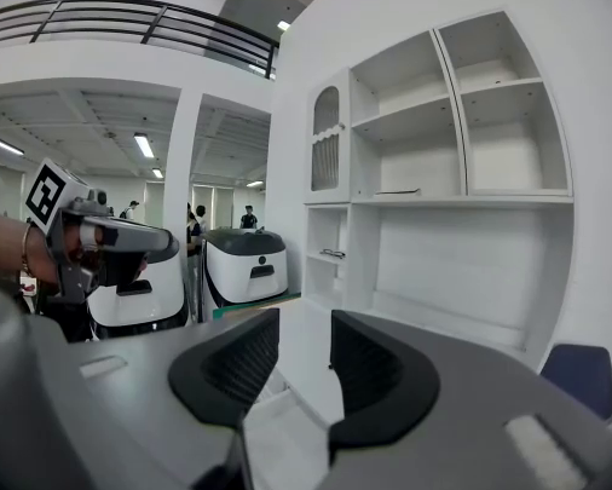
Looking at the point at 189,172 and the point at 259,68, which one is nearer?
the point at 189,172

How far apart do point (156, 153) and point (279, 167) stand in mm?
3601

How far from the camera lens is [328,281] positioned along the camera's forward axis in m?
1.080

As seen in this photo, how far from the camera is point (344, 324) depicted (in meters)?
0.104

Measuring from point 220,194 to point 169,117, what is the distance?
3.576 m

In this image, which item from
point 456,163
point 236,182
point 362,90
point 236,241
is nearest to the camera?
point 456,163

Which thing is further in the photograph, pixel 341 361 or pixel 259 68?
pixel 259 68

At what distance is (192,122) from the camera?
51.28 inches

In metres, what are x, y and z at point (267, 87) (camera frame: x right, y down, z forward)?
(-0.451, -1.802, 1.633)

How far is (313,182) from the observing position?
852 millimetres

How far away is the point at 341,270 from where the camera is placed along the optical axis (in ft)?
3.565

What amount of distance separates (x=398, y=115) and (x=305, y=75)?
4.198 feet

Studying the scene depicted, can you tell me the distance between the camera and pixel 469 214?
1.796ft

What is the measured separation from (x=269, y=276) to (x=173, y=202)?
3.533 ft

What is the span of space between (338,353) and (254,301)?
1092 millimetres

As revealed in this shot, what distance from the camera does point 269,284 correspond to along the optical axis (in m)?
1.190

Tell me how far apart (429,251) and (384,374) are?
30.82 inches

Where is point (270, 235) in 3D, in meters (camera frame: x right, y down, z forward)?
(-0.238, -0.063, 1.205)

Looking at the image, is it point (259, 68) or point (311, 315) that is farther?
point (259, 68)

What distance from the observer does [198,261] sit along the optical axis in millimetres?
1260

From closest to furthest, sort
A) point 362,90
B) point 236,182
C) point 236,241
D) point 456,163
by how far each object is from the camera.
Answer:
point 456,163, point 362,90, point 236,241, point 236,182

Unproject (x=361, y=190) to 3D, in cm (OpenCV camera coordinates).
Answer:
(23.4, -22.8, 72.9)

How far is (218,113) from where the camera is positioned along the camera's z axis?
1.827 meters
